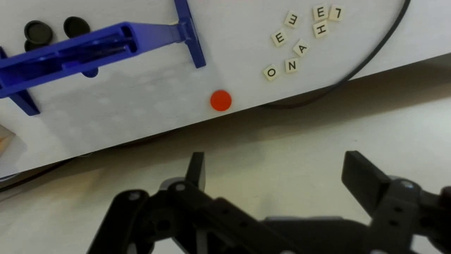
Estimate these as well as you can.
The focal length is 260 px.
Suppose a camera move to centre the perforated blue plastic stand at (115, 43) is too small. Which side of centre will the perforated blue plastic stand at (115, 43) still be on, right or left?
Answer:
Left
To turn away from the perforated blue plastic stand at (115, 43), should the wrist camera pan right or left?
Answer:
Right
